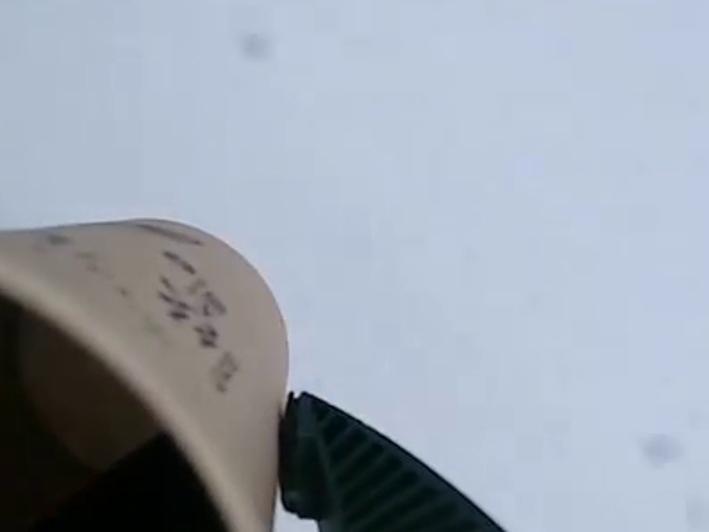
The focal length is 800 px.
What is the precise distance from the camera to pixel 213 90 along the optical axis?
30.8 centimetres

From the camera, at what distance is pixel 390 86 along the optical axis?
314 mm

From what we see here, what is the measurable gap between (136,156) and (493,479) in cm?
17.8

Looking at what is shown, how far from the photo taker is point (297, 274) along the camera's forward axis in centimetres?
29.8

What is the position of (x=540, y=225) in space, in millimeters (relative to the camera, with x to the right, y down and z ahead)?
(71, -15, 309)

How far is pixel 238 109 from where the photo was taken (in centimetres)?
30.7

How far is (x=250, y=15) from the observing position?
314mm

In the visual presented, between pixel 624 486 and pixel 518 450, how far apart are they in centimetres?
4.0

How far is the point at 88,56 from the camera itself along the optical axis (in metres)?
0.306

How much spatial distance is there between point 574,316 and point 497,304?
0.096ft

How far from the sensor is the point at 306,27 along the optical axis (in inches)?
12.39

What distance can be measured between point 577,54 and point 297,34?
110 mm

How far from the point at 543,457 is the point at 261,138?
158 mm

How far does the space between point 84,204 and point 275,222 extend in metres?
0.071

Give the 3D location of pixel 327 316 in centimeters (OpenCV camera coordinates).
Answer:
(-1.0, 1.9, 29.7)

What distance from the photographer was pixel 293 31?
0.314m

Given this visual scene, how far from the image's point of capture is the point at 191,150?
0.303 metres

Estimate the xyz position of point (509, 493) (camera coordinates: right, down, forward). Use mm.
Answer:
(56, 82, 291)
